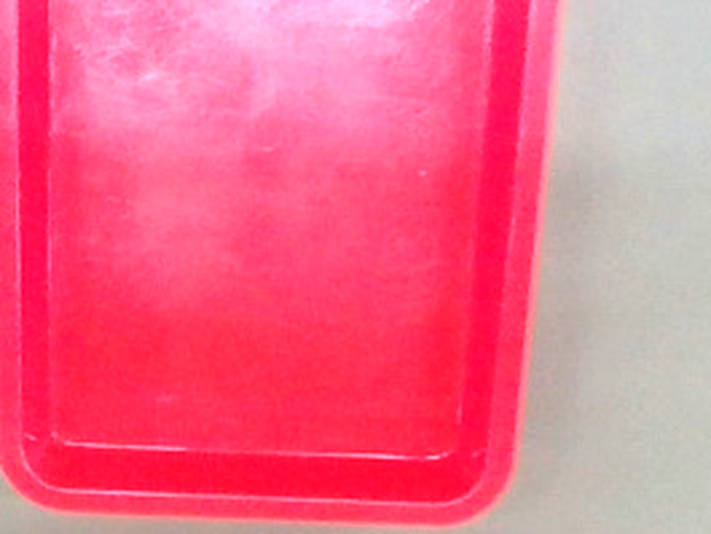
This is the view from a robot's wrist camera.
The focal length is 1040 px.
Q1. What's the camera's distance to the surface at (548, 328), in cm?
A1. 55.9

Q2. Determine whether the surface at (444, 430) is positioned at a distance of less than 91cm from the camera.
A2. yes

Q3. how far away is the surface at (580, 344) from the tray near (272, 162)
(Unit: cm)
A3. 18.8

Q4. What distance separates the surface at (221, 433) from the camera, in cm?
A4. 55.2

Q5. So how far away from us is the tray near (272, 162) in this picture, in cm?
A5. 52.0

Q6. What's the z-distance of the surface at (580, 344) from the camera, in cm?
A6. 56.3

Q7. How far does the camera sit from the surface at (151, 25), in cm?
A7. 49.6

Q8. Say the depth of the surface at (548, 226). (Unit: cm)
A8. 54.5

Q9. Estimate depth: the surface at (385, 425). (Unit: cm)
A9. 56.1

